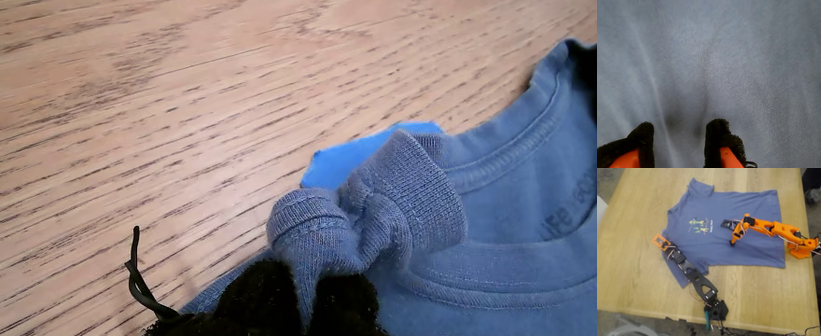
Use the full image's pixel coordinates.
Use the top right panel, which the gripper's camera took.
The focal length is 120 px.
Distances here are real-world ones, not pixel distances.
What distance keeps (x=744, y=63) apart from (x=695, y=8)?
0.07 metres

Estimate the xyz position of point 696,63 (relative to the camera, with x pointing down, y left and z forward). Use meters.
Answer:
(-0.021, 0.002, 0.120)

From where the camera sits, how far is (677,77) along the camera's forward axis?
125 mm

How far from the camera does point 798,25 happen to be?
0.10m

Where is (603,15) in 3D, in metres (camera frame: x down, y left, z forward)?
(-0.068, 0.095, 0.116)

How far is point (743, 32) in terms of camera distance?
0.11m

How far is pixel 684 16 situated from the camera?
0.11 m

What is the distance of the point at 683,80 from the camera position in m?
0.12

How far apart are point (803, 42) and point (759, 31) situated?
0.04 m

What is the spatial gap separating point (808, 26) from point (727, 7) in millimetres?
75

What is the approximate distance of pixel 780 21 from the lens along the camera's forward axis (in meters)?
0.11

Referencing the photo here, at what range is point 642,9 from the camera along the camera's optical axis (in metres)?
0.11

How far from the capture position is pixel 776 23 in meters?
0.11

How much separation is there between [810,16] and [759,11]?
0.152 ft

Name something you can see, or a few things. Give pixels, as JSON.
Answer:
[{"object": "mid-chest cloth", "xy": [719, 52]}]
